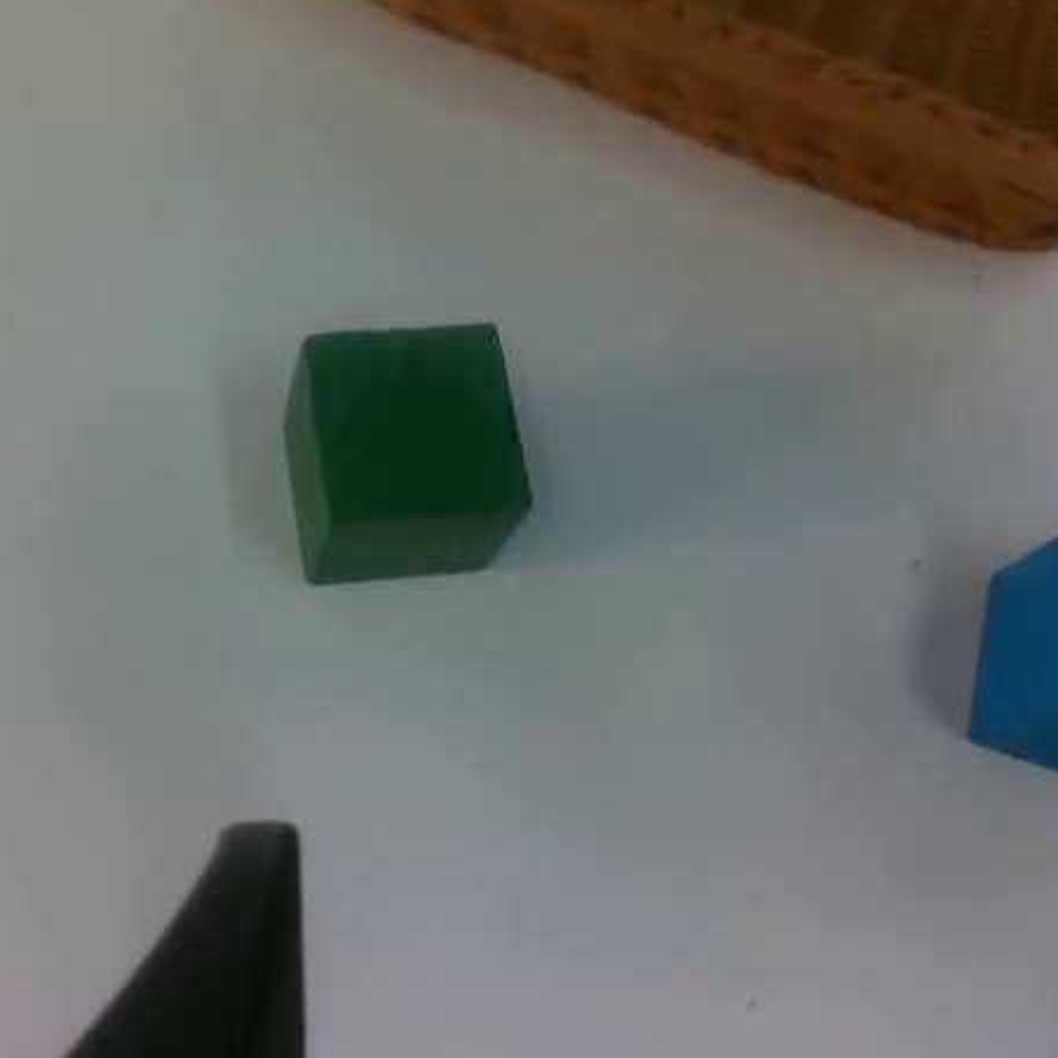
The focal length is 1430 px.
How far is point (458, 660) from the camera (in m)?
0.369
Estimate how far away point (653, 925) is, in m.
0.351
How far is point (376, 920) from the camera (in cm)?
34.3
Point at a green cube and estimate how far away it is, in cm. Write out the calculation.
Location: (404, 439)
Opposite edges: (397, 332), (417, 573)
Apparent span = √((417 − 397)² + (573 − 332)²) = 242 px
True span ≈ 6.2 cm
Distance = focal length × true span ÷ apparent span = 1430 × 6.2 ÷ 242 = 36.6 cm
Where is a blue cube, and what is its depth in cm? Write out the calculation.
Location: (1028, 688)
Opposite edges: (1026, 557), (1026, 758)
Apparent span = 758 − 557 = 201 px
True span ≈ 5.2 cm
Distance = focal length × true span ÷ apparent span = 1430 × 5.2 ÷ 201 = 37.0 cm
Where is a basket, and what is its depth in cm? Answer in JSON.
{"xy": [845, 106], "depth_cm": 37.4}
